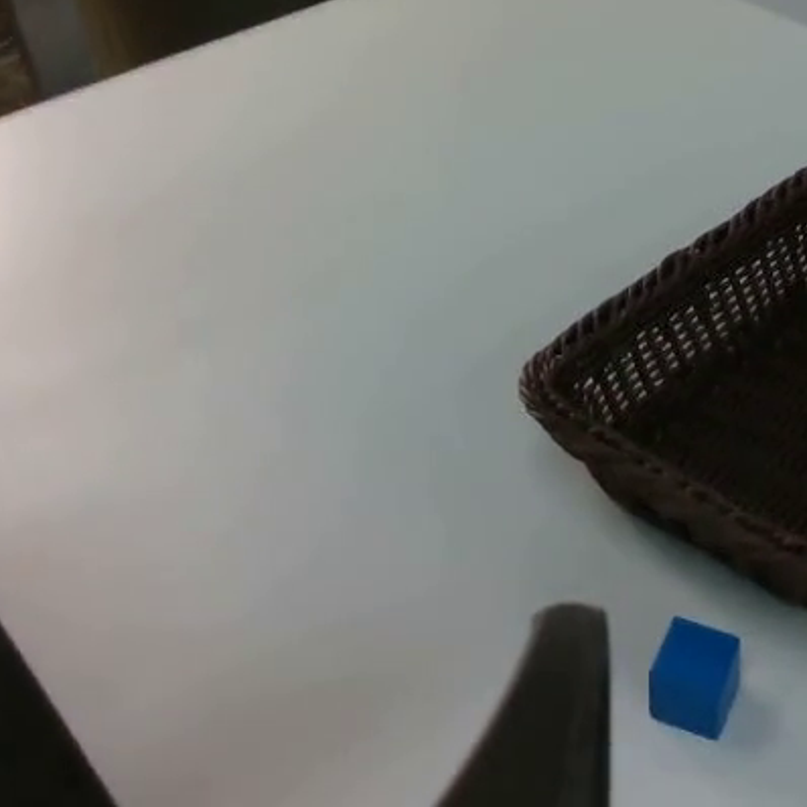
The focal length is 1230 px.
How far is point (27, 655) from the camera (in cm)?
52.1
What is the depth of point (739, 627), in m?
0.52
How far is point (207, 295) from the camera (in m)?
0.72
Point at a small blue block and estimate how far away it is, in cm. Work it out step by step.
Position in the image: (694, 678)
Endpoints: (677, 729), (711, 627)
Span in the image = √((711 − 677)² + (729 − 627)²) = 108 px
Physical span ≈ 4.1 cm
Depth = focal length × physical span / span in the image = 1230 × 4.1 / 108 = 46.7 cm
